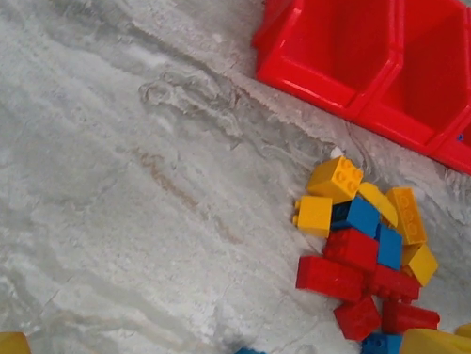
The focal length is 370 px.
Query: Which is horizontally closer to the right edge of the image, the orange-yellow brick at pixel [411, 226] or the yellow brick at pixel [336, 179]?
Result: The orange-yellow brick.
Query: Which sideways nudge to the orange-yellow brick at pixel [411, 226] is the risky one with the yellow brick at pixel [336, 179] nearby, left or right from the camera's view?
Result: Left.
